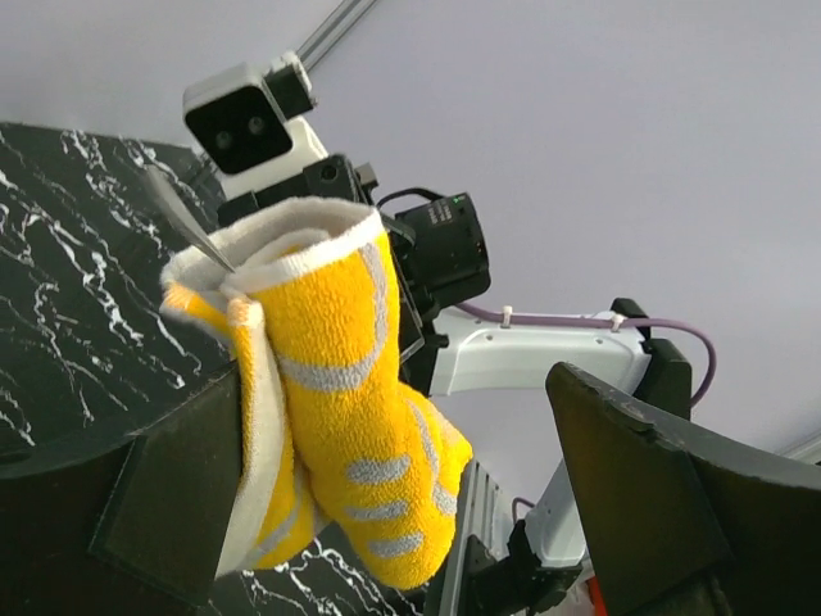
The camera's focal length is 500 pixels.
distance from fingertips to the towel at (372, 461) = 28mm.
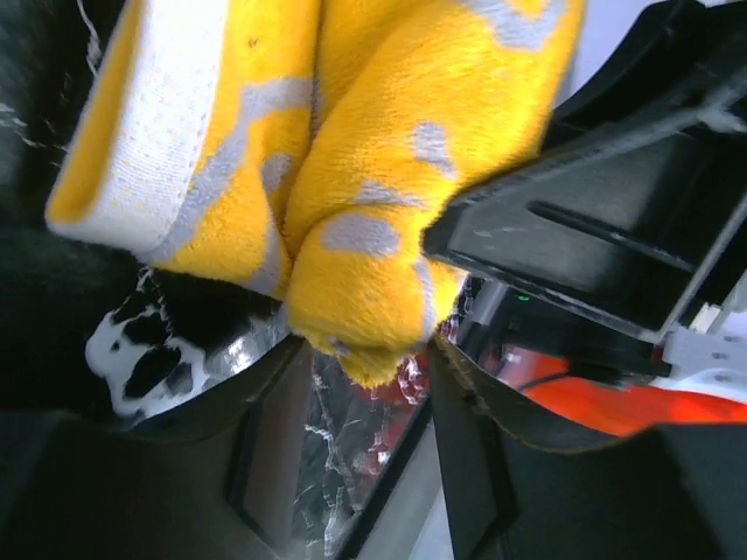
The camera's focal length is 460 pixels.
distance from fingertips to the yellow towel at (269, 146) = 68mm.
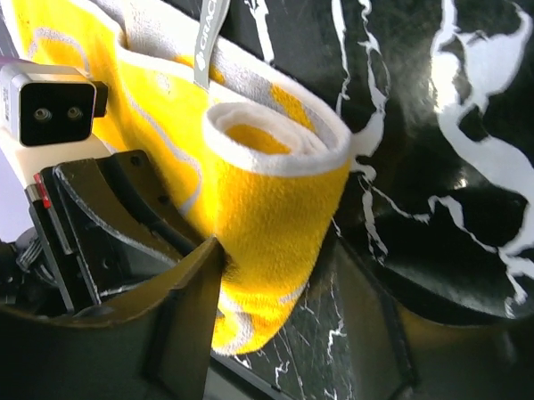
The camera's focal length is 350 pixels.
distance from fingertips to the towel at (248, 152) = 55mm.
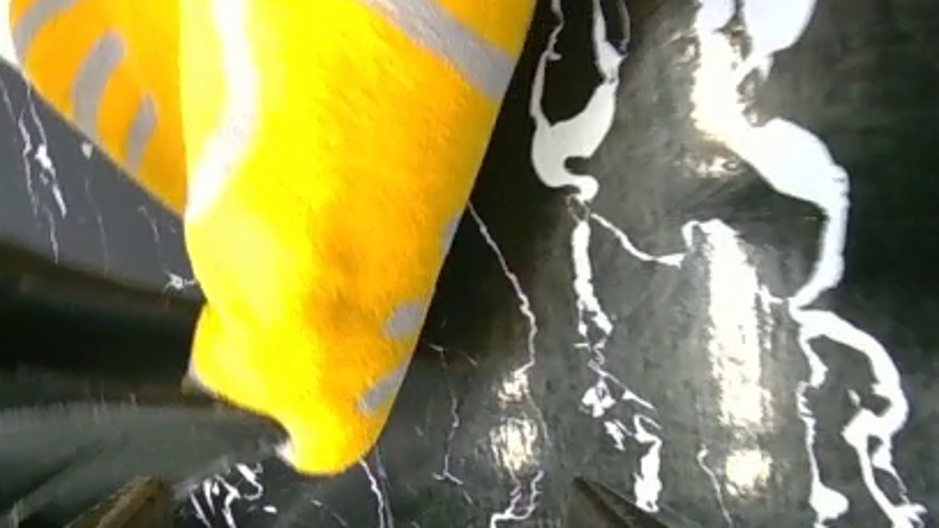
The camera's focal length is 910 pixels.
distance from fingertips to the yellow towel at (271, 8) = 83mm.
